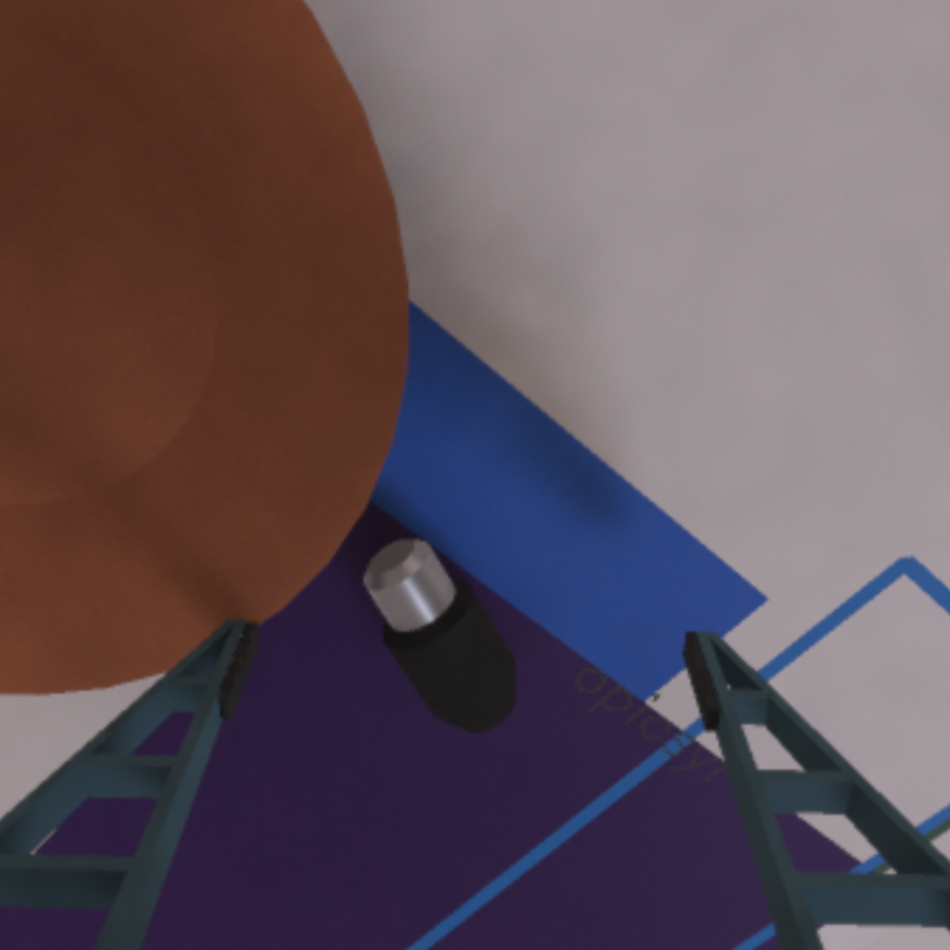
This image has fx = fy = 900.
Query: How far away from the fingertips is the plug, in m? Leave out the unit.
Result: 0.005
Query: How far away from the fingertips is the plate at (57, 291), in m? Leave out the unit.
Result: 0.091
Query: How far away from the fingertips is the point at (475, 12), in m? Leave out the unit.
Result: 0.101
Query: How far away from the fingertips is the point at (652, 359), in m? Leave out the unit.
Result: 0.058
